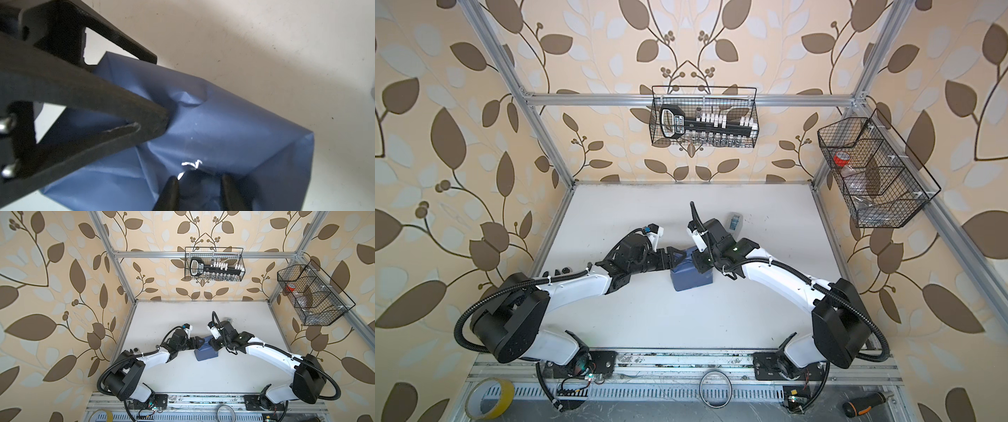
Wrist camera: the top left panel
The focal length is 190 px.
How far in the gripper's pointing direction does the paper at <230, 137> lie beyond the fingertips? Approx. 15 millimetres.
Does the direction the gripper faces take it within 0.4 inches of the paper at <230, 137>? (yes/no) No
